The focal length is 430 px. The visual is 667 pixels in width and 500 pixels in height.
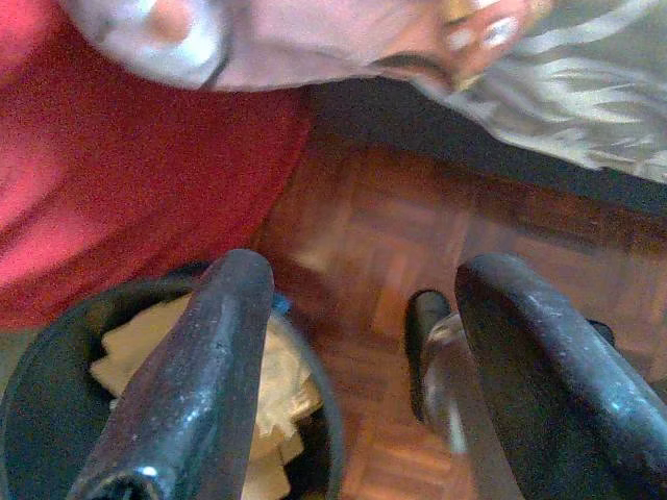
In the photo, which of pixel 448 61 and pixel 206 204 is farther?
pixel 206 204

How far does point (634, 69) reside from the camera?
11.97 inches

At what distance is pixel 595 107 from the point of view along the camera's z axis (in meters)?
0.354

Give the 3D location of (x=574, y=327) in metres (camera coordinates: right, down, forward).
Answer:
(0.039, 0.013, 0.067)

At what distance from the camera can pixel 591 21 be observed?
10.76 inches

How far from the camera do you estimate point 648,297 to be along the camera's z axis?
2.044 ft

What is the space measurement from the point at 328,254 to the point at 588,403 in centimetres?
59.4

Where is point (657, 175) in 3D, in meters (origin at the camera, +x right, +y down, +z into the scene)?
(0.337, -0.077, 0.429)

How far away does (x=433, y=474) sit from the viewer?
633 millimetres

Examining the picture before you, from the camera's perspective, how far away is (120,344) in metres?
0.458

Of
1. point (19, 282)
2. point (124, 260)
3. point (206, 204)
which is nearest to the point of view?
point (19, 282)

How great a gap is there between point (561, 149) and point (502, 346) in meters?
0.425

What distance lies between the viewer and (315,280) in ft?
2.131

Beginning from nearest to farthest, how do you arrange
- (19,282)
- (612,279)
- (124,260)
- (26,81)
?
(26,81) → (19,282) → (124,260) → (612,279)

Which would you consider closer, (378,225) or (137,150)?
(137,150)

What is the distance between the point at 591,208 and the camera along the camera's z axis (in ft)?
2.055

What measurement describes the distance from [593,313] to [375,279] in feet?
1.091

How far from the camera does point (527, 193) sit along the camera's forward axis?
24.85 inches

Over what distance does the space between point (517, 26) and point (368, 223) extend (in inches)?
16.88

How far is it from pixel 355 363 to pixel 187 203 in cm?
36.2

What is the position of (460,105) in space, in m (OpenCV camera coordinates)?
(0.125, -0.141, 0.410)

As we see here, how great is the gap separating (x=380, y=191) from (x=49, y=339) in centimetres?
45.7
